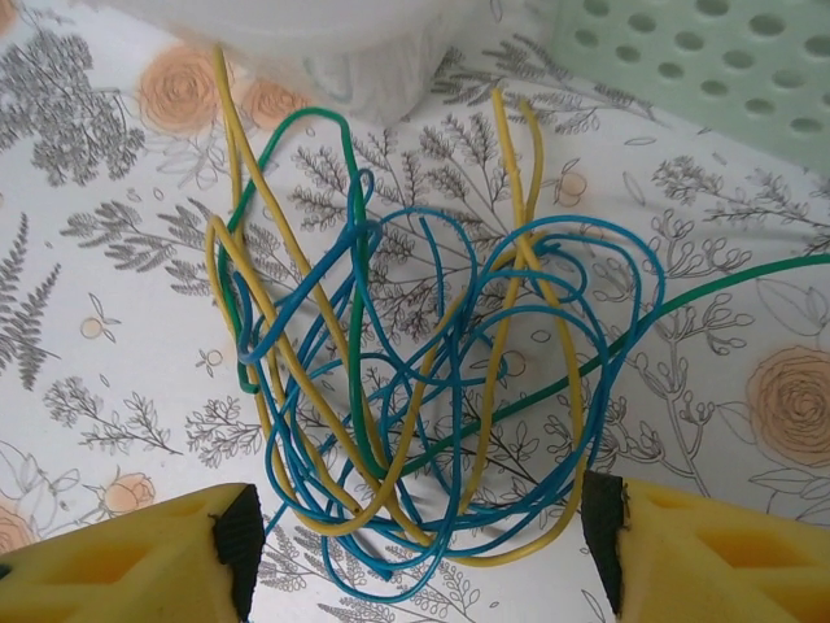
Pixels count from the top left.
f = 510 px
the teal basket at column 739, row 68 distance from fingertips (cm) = 15
